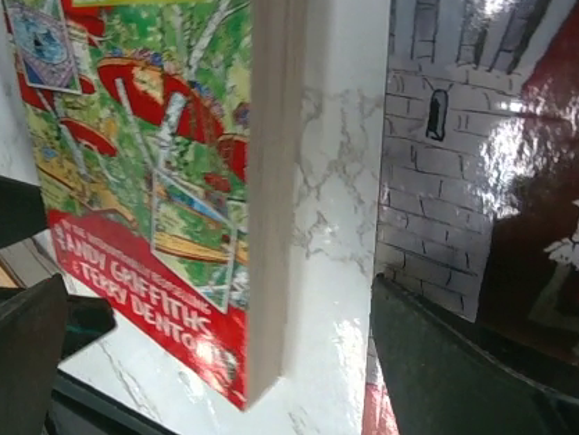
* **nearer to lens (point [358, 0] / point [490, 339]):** Point [490, 339]
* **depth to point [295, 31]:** 13.9 cm
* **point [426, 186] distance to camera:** 13.9 cm
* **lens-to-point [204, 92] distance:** 14.3 cm
